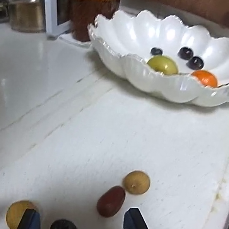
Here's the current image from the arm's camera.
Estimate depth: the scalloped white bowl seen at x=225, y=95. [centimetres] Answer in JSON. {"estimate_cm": 25}
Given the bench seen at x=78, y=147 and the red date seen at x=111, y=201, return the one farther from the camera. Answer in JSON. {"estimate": "bench"}
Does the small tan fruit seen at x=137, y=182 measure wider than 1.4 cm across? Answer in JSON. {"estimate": true}
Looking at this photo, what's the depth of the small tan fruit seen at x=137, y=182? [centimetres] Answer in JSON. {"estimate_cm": 20}
